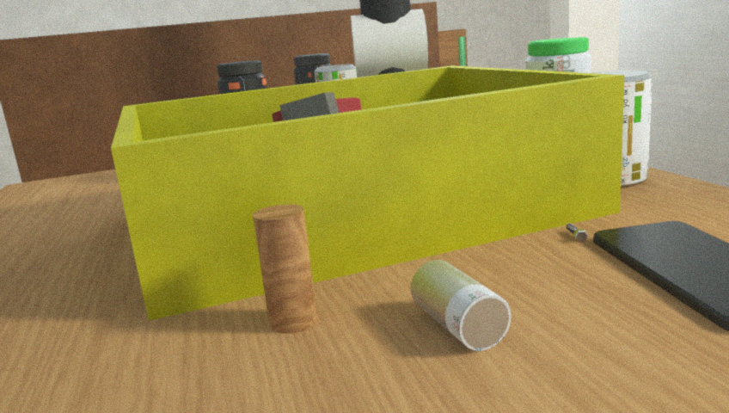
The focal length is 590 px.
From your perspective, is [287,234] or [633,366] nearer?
[633,366]

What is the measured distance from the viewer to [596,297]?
378 mm

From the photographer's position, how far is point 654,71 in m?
1.083

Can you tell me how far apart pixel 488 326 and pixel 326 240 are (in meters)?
0.151

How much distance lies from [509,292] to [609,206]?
0.183 m

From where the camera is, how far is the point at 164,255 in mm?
398

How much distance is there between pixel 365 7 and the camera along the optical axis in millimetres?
805

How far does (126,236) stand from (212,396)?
332 mm

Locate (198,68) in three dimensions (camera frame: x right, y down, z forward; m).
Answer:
(-0.296, -0.245, 1.056)

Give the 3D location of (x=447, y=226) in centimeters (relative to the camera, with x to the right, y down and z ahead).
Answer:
(6.5, 1.6, 46.9)

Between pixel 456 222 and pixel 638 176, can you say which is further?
pixel 638 176

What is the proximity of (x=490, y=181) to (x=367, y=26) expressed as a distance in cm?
40.4

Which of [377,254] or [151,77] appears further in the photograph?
[151,77]

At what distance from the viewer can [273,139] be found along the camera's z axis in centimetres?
40.5

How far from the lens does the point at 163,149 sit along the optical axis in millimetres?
382

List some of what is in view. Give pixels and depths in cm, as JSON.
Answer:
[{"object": "battery", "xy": [461, 305], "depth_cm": 32.4}, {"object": "bolt", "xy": [577, 233], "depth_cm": 46.7}, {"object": "cylinder", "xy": [285, 268], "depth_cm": 35.7}]

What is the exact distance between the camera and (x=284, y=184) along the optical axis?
415mm

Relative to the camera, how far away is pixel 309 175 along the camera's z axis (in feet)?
1.377
